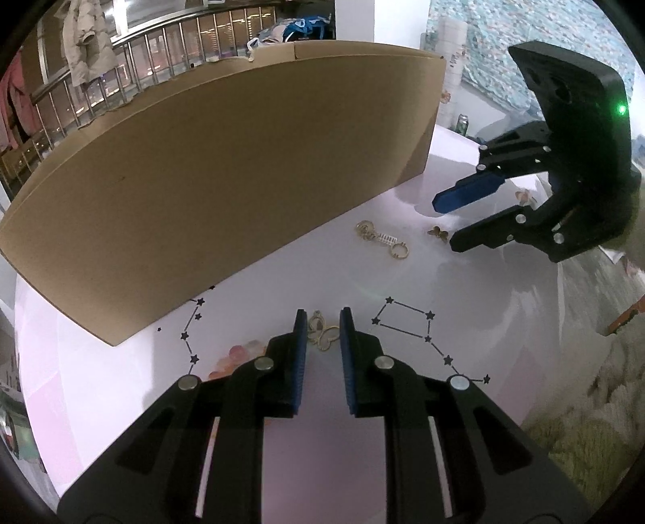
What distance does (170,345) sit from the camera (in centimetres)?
12.3

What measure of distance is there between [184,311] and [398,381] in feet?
0.43

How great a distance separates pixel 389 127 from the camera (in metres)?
0.14

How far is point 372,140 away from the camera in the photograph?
0.14m

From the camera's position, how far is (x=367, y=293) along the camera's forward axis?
0.14m

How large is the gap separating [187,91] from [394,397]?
124 millimetres

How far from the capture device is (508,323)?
0.12 m

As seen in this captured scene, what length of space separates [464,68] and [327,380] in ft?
5.75

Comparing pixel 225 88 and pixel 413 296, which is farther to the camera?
pixel 413 296

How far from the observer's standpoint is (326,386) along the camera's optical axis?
110mm

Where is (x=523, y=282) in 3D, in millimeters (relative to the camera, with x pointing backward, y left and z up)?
(-139, -148, -18)

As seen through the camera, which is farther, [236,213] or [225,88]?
[236,213]

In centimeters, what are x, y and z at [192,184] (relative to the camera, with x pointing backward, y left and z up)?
(-9.5, 5.8, 3.2)

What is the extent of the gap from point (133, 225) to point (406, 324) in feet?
0.48

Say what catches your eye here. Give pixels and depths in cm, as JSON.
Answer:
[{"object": "cardboard box", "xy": [225, 181], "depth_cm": 10.5}, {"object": "table", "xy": [343, 274], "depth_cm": 15.0}, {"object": "gold open-outline butterfly pendant", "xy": [323, 335], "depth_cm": 12.7}, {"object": "small gold butterfly charm", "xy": [438, 233], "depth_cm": 16.8}]

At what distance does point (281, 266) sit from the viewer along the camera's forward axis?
0.510ft

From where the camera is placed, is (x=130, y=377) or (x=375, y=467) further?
(x=130, y=377)

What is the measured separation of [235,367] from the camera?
4.52 inches
